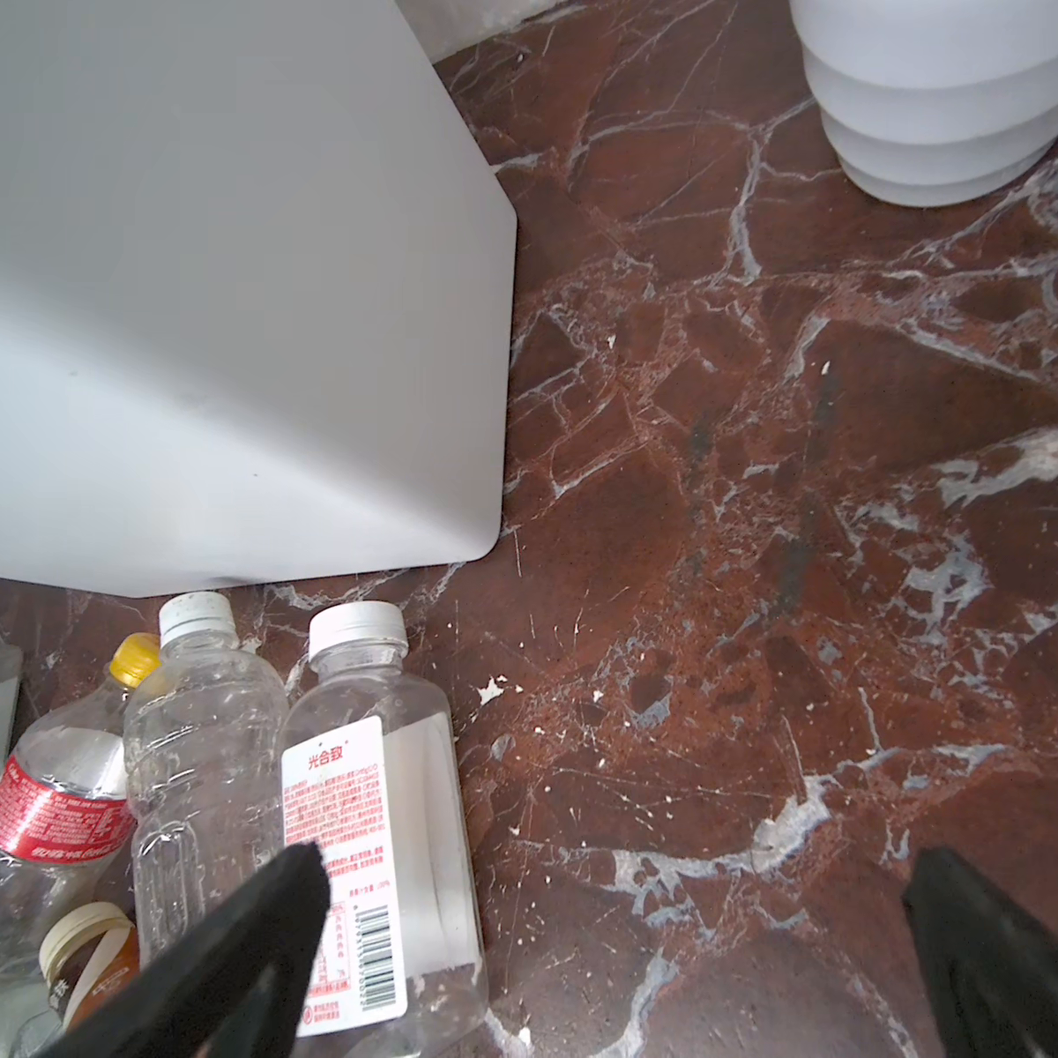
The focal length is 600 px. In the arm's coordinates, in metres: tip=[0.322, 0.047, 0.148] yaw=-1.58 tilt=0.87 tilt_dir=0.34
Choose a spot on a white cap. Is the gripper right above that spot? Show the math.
White cap: at (346, 622)
Where the gripper would land: (745, 805)
Offset right in the image ≈ -0.156 m
Offset up in the image ≈ 0.067 m
Image right, in the arm's axes = (cos(yaw), sin(yaw)) = (cos(-1.58), sin(-1.58)) = (-0.009, -1.000)
Image up, in the arm's axes = (-sin(yaw), cos(yaw)) = (1.000, -0.009)
Move = offset right * image right + offset up * image up = -0.156 * (-0.009, -1.000) + 0.067 * (1.000, -0.009) = (0.068, 0.155) m
New position = tip + move = (0.322, 0.047) + (0.068, 0.155) = (0.390, 0.202) m
Distance to move = sqrt(0.068^2 + 0.155^2) = 0.169 m
Lined up (within 0.02 m)? 0.169 >= 0.02, so no
